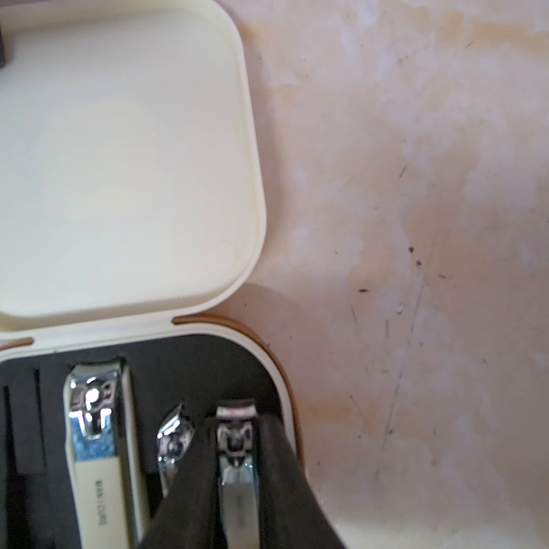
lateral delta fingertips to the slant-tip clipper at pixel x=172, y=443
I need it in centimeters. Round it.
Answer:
Left: 2 cm
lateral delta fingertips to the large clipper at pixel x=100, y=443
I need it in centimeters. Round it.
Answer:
Left: 4 cm
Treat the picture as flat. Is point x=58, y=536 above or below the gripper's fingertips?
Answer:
Below
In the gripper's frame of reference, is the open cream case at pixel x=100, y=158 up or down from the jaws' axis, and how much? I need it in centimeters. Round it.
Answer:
Up: 7 cm
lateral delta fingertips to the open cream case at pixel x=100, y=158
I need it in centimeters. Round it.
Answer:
Left: 5 cm
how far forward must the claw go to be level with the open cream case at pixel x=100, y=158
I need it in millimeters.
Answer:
52 mm
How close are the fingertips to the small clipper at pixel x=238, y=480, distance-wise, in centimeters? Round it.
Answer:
1 cm
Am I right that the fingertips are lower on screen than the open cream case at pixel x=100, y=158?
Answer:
Yes
